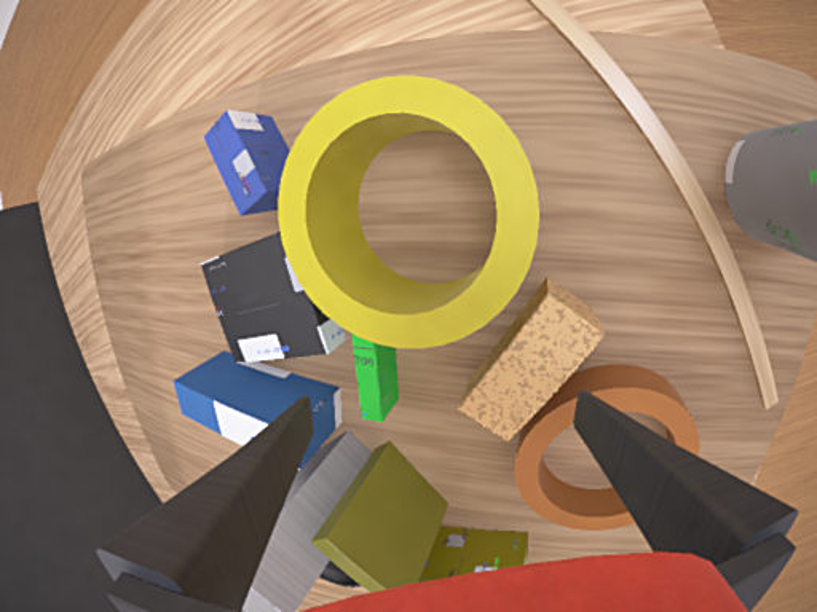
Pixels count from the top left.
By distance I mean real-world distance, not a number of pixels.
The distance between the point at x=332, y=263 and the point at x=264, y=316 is 7.3 centimetres.
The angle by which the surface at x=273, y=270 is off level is 0 degrees.
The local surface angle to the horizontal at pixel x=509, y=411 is 0 degrees.
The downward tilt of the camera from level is 63 degrees.
